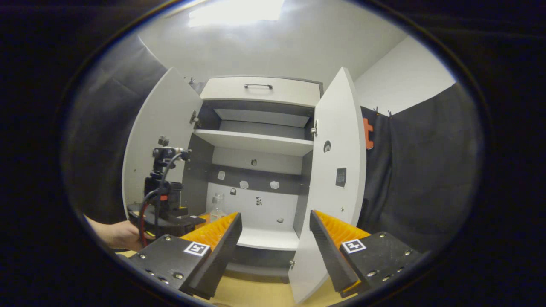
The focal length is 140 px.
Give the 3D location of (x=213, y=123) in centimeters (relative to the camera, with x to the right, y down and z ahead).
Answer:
(-30.5, -19.0, 62.7)

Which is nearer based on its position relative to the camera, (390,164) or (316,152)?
(316,152)

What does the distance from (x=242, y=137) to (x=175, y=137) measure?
24.4 cm

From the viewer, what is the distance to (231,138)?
1.711 feet

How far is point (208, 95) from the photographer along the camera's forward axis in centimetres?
48.0

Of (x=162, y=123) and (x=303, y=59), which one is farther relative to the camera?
(x=303, y=59)

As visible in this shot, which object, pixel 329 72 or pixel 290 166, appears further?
pixel 329 72

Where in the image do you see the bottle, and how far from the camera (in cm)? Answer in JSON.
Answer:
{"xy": [216, 205], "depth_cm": 67.7}

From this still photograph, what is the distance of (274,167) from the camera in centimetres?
71.7

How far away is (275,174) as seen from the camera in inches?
28.02

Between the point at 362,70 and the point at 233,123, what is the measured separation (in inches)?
99.38

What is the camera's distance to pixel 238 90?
49.3 centimetres

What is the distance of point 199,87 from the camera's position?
2.988 feet

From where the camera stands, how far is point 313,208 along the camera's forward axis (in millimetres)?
351

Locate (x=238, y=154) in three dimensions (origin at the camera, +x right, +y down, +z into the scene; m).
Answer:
(-0.193, -0.017, 0.726)

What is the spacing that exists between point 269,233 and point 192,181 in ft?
1.513

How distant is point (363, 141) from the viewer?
19.5 cm

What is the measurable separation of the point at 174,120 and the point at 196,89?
33.31 inches
